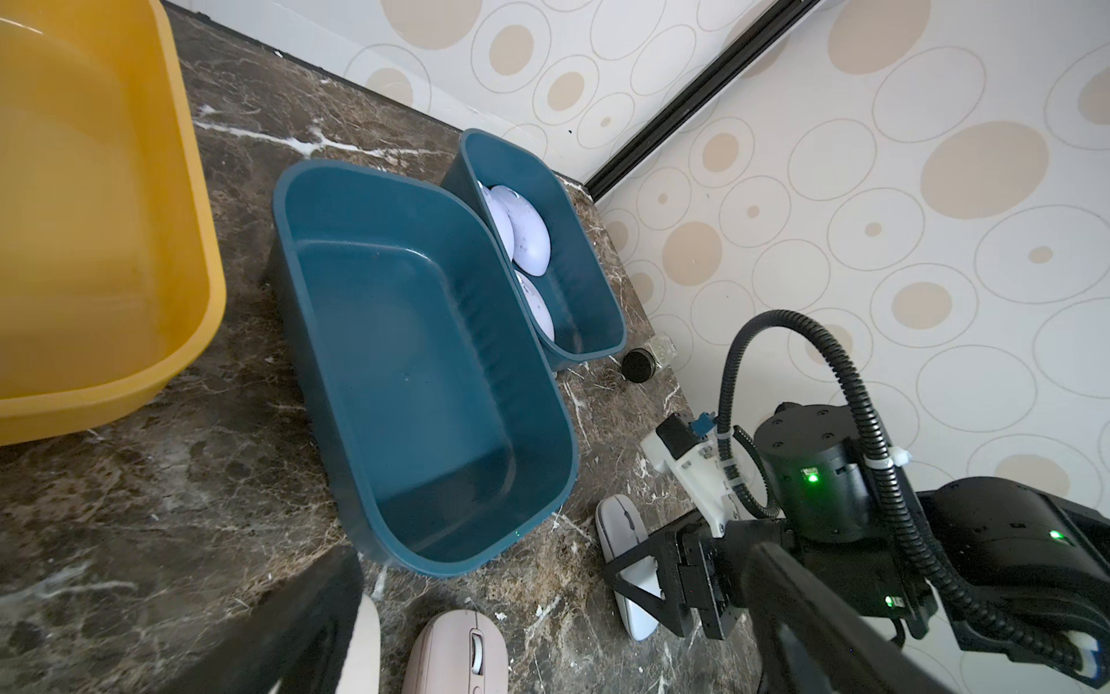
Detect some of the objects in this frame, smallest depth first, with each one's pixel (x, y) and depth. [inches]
1. pink computer mouse: [458, 652], 8.4 in
2. blue plastic bin: [443, 431], 11.6 in
3. blue plastic bin: [588, 318], 18.5 in
4. small glass jar: [639, 364], 20.2 in

